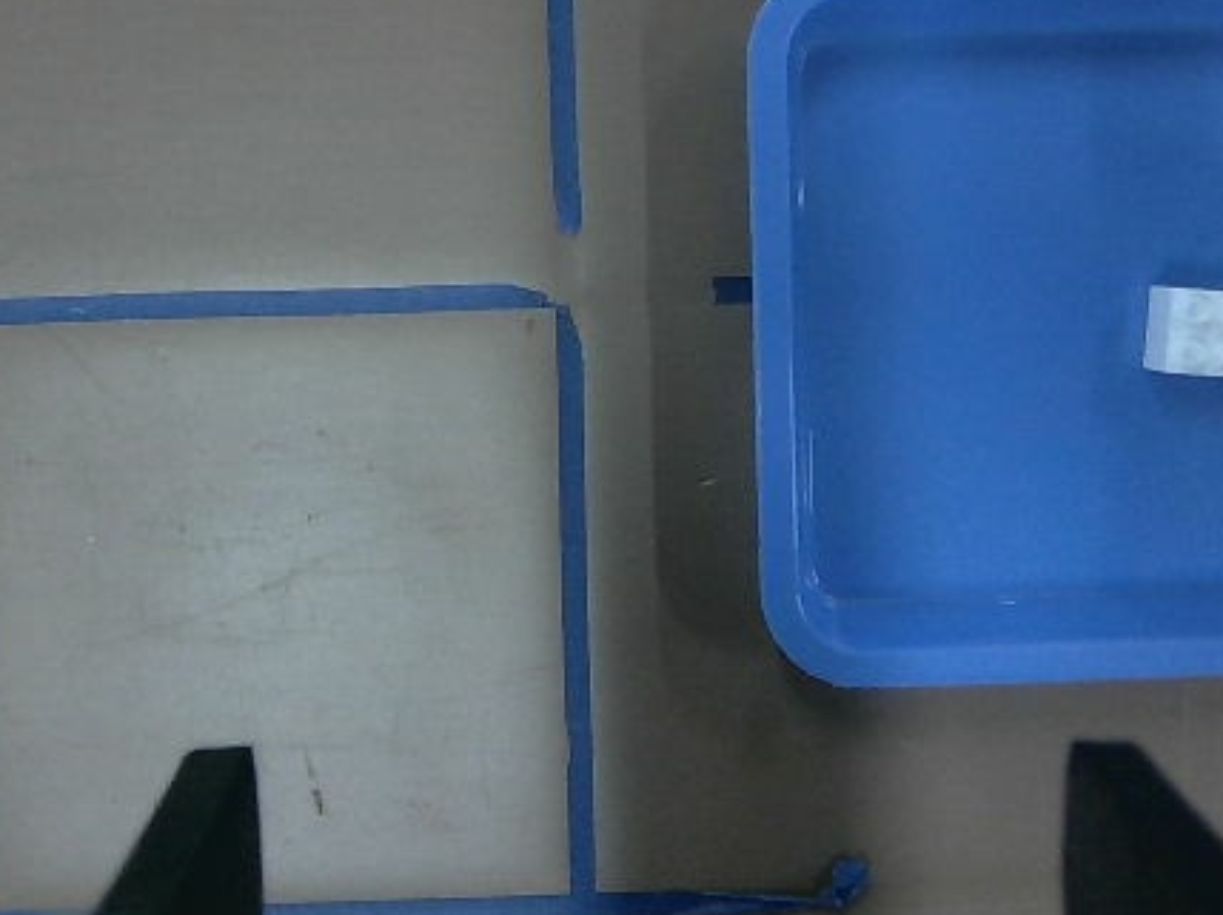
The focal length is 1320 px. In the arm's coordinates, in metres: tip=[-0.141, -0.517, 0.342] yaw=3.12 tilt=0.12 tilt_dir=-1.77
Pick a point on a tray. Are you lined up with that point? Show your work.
Tray: at (930, 451)
Going straight down, the gripper lands at: (588, 438)
Error right in the image: about 0.132 m
Error up in the image: about -0.008 m
Image right, in the arm's axes = (cos(yaw), sin(yaw)) = (cos(3.12), sin(3.12)) = (-1.000, 0.022)
Image up, in the arm's axes = (-sin(yaw), cos(yaw)) = (-0.022, -1.000)
Move = error right * image right + error up * image up = 0.132 * (-1.000, 0.022) + (-0.008) * (-0.022, -1.000) = (-0.132, 0.011) m
New position = tip + move = (-0.141, -0.517) + (-0.132, 0.011) = (-0.273, -0.506) m
Length of the move = sqrt((-0.132)^2 + 0.011^2) = 0.132 m
Lined up (within 0.02 m)? 0.132 >= 0.02, so no
